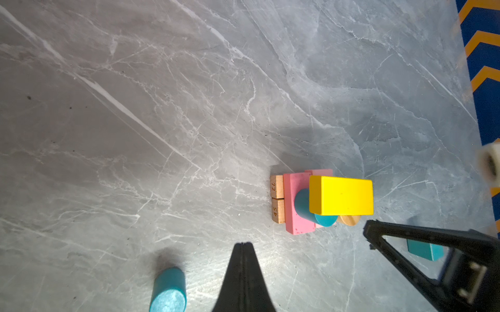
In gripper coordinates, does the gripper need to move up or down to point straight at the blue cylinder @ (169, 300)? down
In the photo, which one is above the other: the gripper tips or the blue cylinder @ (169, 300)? the gripper tips
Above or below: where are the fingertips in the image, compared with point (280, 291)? above
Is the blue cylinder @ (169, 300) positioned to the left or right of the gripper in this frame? left
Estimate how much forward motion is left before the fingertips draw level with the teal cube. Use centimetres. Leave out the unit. 10.4
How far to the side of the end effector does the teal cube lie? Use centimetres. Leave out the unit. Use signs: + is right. 27.7
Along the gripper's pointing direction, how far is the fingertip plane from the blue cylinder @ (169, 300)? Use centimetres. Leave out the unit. 1.6
